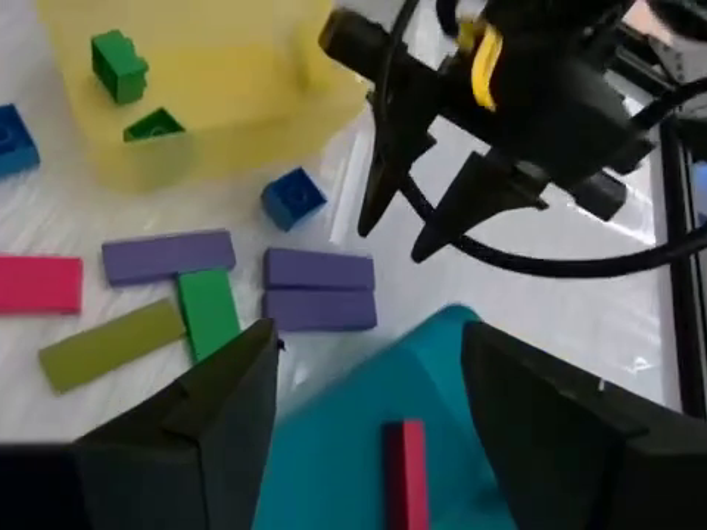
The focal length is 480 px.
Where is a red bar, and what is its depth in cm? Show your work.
Position in the image: (404, 471)
Opposite edges: (385, 475), (426, 474)
Span in the image = √((426 - 385)² + (475 - 474)²) = 41 px
Physical span ≈ 2.5 cm
Depth = focal length × physical span / span in the image = 480 × 2.5 / 41 = 29.3 cm
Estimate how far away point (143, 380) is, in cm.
26.9
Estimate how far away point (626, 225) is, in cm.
48.0
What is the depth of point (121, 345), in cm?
25.8
